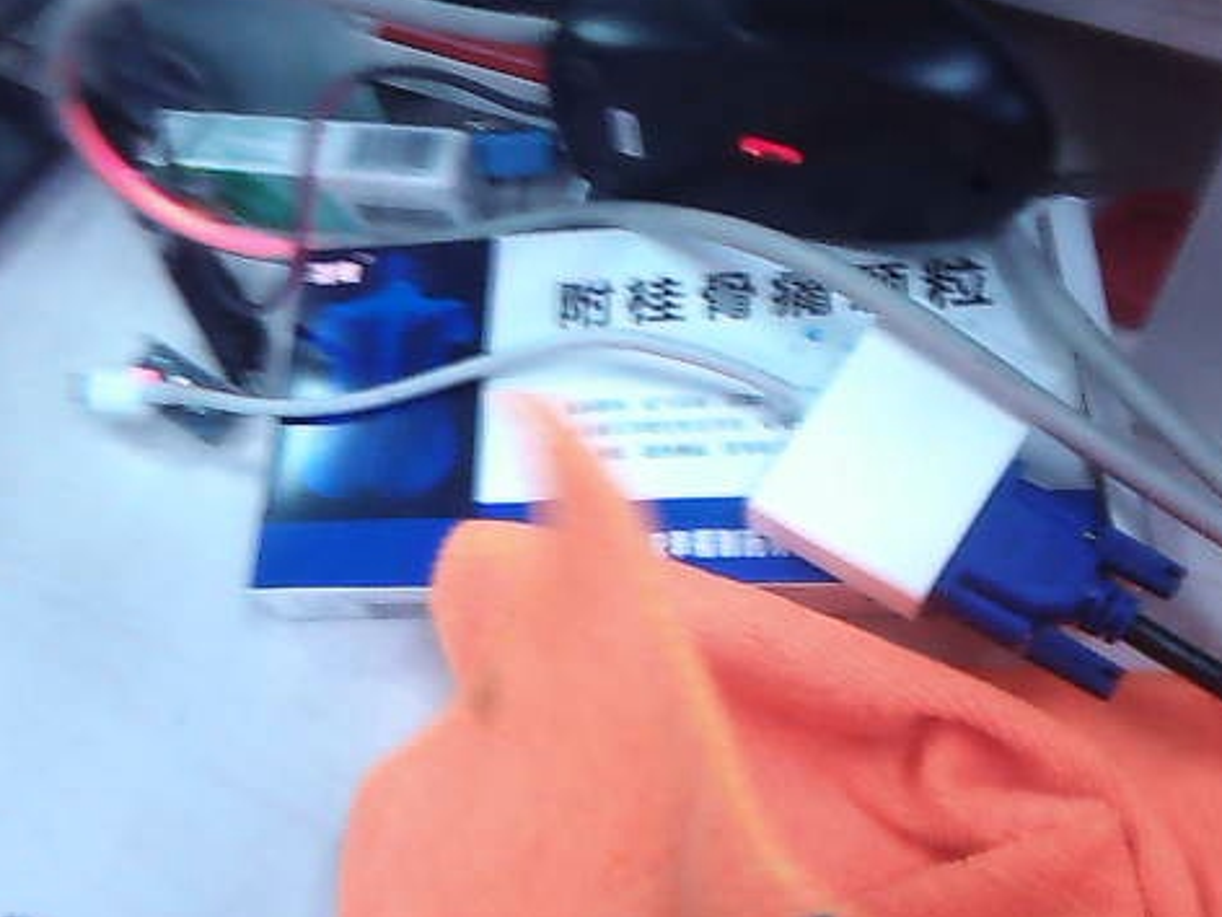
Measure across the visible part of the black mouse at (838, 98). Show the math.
Physical size ≈ 10.5 cm
Edge pixels: (552, 98), (1042, 98)
Size in the image = 1042 - 552 = 490 px
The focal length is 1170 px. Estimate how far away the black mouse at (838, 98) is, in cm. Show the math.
Depth = focal length * physical size / size in the image = 1170 * 10.5 / 490 = 25.1 cm
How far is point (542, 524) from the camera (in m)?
0.257
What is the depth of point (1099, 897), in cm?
21.9
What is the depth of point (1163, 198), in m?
0.260
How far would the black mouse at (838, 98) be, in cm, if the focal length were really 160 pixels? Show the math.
Depth = focal length * physical size / size in the image = 160 * 10.5 / 490 = 3.4 cm
